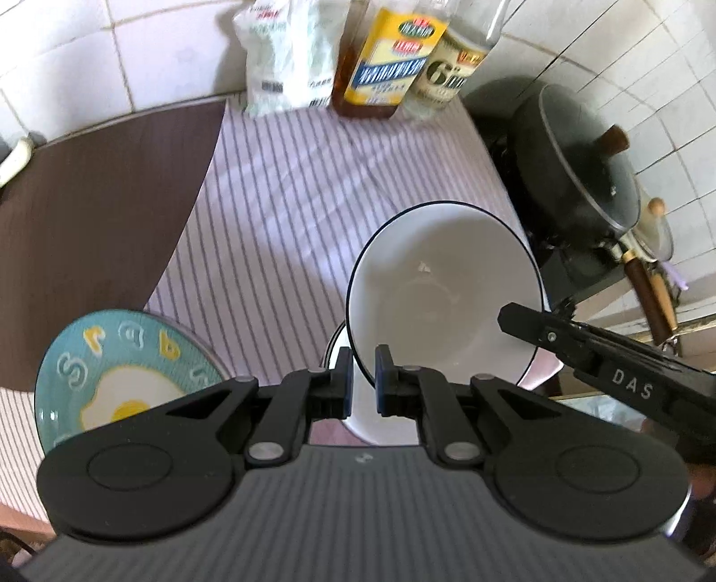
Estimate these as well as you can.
distance from camera to the teal plate at (111,371)? Tell me briefly.

Somewhere near 21.0 cm.

Would you say the table at (290,188) or the white bowl at (443,291) is farther from the camera? Tell me briefly.

The table is the farther one.

Say the depth of the brown mat at (98,188). Tell me briefly.

25.5 cm, roughly.

If you stretched a string from the teal plate at (111,371) straight to the white bowl at (443,291), how long would it be? Tell me briefly.

I get 26.3 cm.

Would you say the surface at (464,521) sits under 3 cm away from the camera?

nope

Give me the range from the camera to the surface at (564,196). Tell me briefly.

Roughly 35.3 cm.

How far is the table at (290,188) to the brown mat at (98,188)? Tell me briefly.

The distance is about 20.9 cm.

